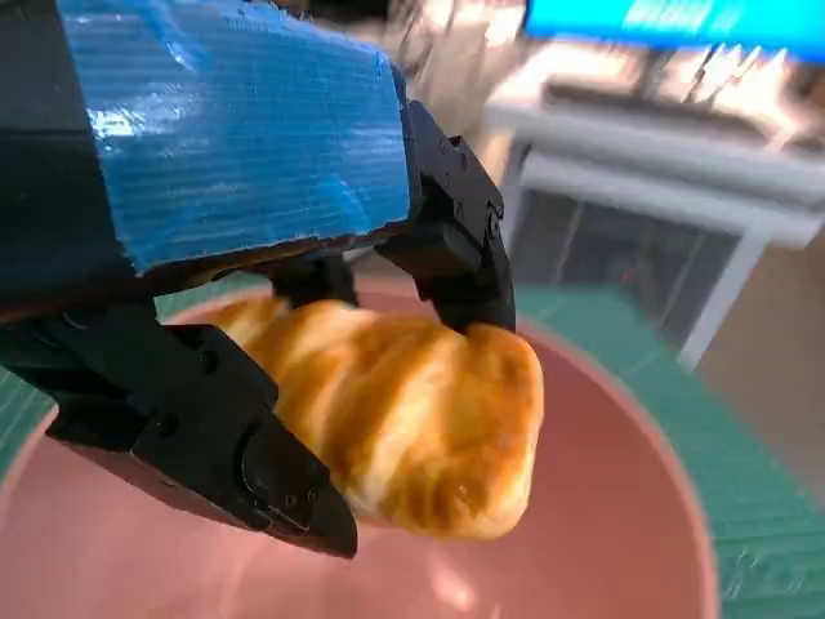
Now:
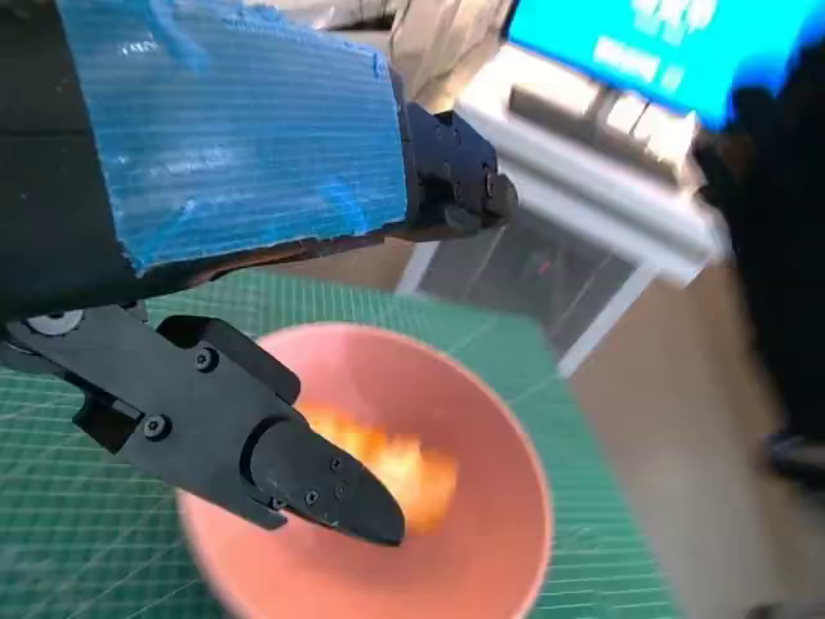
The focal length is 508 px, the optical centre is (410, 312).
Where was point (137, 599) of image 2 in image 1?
out of view
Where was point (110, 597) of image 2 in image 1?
out of view
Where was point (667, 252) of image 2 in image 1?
[772, 210]
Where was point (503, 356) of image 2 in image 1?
[582, 335]
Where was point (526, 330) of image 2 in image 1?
[608, 304]
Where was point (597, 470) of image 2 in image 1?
[755, 462]
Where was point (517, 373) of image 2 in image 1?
[605, 352]
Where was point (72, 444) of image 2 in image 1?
out of view
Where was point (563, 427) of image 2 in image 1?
[687, 410]
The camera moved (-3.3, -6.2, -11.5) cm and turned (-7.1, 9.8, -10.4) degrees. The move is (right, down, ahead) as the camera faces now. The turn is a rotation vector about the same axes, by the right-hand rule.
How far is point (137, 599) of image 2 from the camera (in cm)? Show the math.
In image 1: out of view, so can't triangulate
Depth by eye ≈ 26.1 cm
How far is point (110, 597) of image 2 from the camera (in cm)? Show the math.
In image 1: out of view, so can't triangulate
Depth by eye ≈ 25.8 cm
